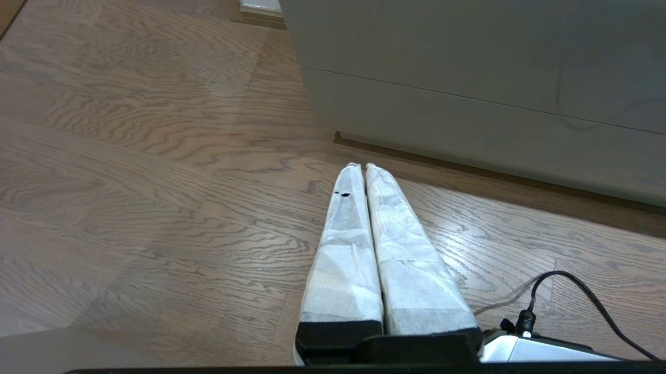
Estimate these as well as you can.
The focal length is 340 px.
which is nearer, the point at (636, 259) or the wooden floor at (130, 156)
point at (636, 259)
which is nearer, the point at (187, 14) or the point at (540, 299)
point at (540, 299)
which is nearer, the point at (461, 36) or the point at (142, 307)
point at (461, 36)
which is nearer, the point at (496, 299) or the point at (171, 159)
point at (496, 299)
